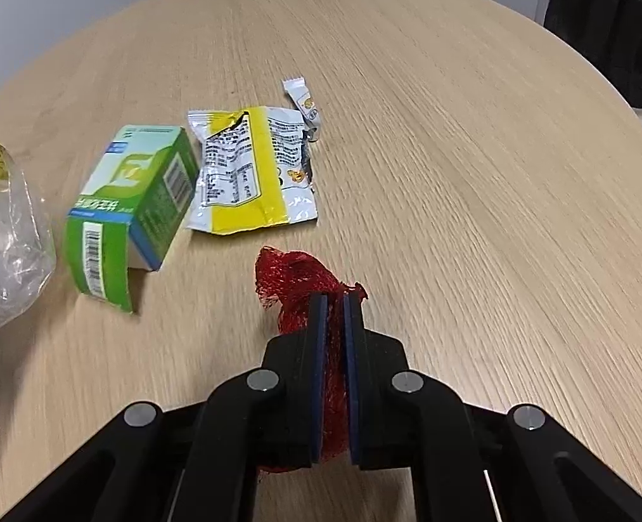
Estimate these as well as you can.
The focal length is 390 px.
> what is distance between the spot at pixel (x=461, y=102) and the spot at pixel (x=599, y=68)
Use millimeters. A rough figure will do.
752 mm
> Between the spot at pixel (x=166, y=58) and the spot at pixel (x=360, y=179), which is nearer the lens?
The spot at pixel (x=360, y=179)
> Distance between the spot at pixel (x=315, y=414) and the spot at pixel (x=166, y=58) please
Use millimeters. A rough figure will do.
412 mm
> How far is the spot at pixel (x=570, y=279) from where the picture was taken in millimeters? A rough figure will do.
182 mm
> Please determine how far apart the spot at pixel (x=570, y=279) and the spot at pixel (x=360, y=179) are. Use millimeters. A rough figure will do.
138 mm
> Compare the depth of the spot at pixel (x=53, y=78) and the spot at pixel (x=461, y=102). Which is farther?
The spot at pixel (x=53, y=78)
